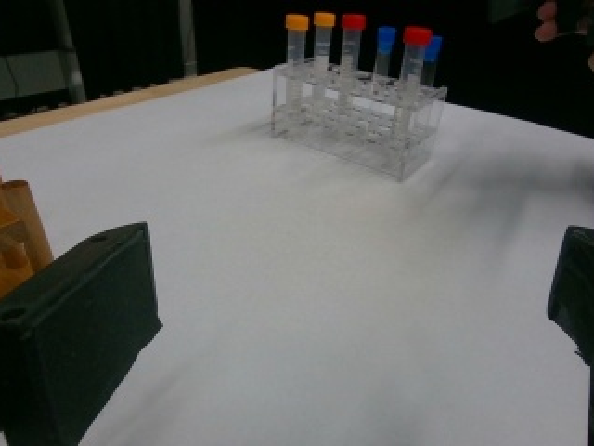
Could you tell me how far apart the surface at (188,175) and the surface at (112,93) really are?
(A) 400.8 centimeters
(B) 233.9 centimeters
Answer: B
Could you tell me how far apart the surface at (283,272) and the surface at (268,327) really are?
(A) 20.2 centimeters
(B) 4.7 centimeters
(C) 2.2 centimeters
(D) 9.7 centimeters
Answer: B
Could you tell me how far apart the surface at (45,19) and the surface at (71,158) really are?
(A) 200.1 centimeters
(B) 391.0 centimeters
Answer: A
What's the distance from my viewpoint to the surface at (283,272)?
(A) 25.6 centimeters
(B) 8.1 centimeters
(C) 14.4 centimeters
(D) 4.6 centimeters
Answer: A
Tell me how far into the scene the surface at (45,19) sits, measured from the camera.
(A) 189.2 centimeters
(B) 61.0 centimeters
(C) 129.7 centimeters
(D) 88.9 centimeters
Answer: A
